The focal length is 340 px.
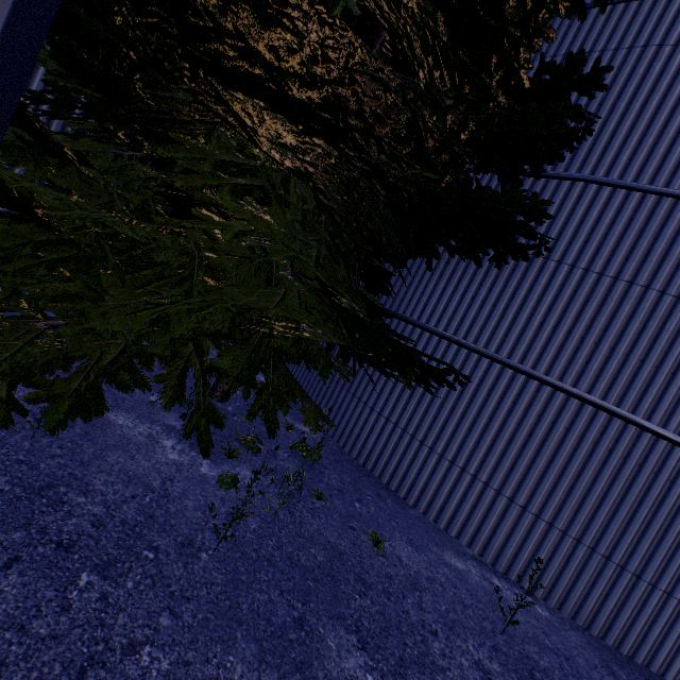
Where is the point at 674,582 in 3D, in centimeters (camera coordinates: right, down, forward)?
(427, 310, 435)

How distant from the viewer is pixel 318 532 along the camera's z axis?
3787 mm

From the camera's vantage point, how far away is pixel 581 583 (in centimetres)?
462

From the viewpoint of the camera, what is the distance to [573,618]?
15.1 feet

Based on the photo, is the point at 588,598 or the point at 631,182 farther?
the point at 631,182

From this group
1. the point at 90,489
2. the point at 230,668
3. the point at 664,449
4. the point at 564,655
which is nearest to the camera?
the point at 230,668

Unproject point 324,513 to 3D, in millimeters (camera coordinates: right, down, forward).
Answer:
(-190, 2148, 4203)

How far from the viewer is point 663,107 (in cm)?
500

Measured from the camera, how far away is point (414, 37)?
4.19 meters

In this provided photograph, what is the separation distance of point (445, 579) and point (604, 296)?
442 cm

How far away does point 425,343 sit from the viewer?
6.15m

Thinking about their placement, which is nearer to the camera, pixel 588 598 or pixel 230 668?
pixel 230 668

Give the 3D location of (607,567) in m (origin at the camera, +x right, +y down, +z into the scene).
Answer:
(3.57, 3.05, 4.55)

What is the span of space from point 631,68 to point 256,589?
8.51 m

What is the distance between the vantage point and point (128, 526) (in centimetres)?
271

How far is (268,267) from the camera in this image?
4.49 m

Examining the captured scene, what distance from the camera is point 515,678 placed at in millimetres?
3145

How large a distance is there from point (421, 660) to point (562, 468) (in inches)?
130

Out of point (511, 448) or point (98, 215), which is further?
point (511, 448)

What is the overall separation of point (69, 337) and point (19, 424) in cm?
91

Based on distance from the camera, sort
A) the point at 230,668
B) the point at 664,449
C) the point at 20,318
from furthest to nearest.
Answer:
the point at 664,449
the point at 20,318
the point at 230,668

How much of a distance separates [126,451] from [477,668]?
392 cm

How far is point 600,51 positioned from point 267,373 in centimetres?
752
